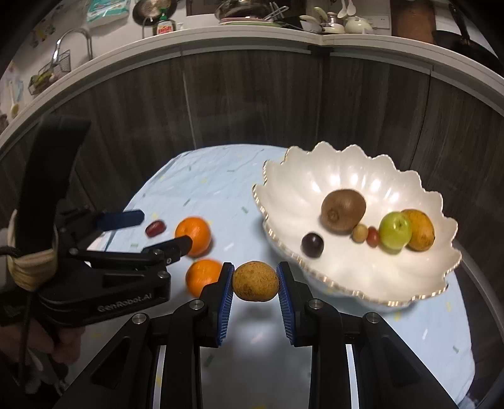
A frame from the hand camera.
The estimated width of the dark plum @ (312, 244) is 0.026 metres.
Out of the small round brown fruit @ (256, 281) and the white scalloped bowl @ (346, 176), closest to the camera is the small round brown fruit.
